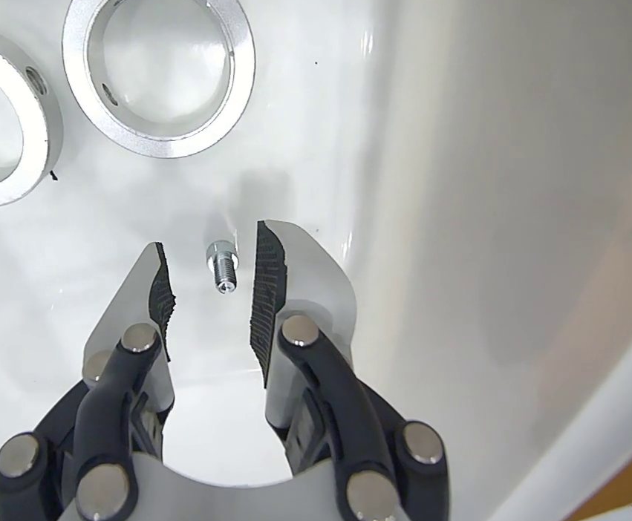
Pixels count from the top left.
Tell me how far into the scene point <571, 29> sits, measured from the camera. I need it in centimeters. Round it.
10
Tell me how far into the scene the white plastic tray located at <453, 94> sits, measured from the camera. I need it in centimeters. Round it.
12
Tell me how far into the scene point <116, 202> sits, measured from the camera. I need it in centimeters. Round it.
12
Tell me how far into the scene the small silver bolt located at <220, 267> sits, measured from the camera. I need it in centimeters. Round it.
13
